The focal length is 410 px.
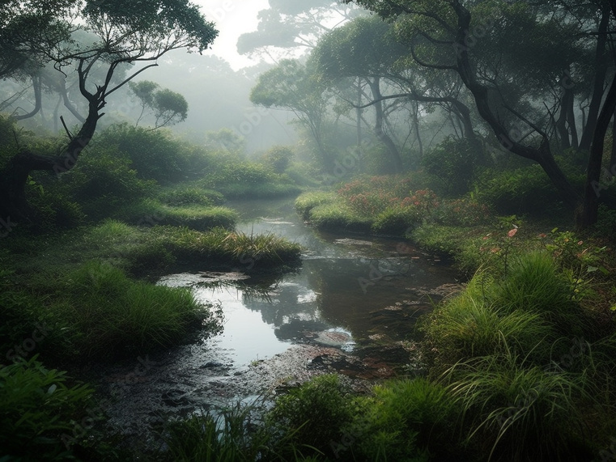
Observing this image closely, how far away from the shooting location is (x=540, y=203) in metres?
11.4

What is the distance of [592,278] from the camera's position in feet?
18.0

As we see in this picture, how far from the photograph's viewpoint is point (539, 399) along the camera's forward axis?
327 centimetres

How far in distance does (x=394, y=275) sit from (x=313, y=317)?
271 cm

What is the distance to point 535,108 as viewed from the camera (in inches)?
768

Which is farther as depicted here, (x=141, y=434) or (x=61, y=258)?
(x=61, y=258)

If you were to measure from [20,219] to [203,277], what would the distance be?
4.71 metres

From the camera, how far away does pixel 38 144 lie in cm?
1447

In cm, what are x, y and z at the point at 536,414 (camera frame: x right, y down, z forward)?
(182, 146, 321)

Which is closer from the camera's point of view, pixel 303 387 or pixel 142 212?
pixel 303 387

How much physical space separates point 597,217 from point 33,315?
1098cm

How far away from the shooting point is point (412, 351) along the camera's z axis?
5295 millimetres

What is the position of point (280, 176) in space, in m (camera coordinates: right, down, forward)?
(-1.82, -3.60, 26.90)

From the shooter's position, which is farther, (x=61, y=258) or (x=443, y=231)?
(x=443, y=231)

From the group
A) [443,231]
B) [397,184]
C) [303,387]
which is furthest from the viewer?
[397,184]

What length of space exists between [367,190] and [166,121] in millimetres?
14298

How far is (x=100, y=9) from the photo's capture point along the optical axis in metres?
10.7

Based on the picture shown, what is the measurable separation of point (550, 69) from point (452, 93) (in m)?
5.31

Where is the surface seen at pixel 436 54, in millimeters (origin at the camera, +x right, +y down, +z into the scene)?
(5094, -6983, 15965)

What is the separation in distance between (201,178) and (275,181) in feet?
15.1

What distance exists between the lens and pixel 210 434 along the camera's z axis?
114 inches

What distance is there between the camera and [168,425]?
329cm

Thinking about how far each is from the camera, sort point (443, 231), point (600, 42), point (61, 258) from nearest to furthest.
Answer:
point (61, 258)
point (443, 231)
point (600, 42)
